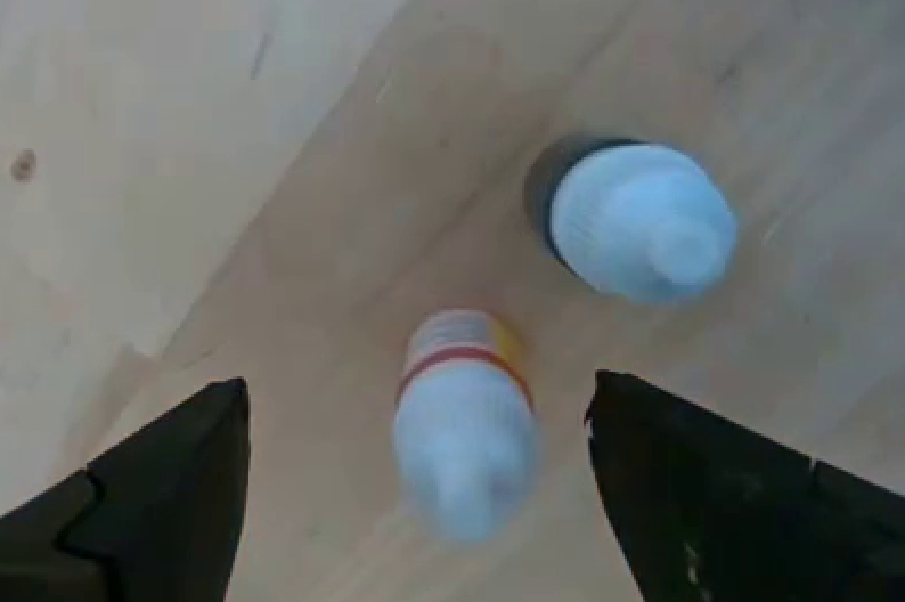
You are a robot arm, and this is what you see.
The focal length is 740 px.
Would `dist(the white cap at (x=641, y=220)) > dist(the orange label at (x=498, y=340))` evaluate to true, with dist measured from the camera?
No
If pixel rows were numbered from the bottom of the photo upward, which of the white cap at (x=641, y=220) or the orange label at (x=498, y=340) would sit on a lower-numbered row?
The orange label
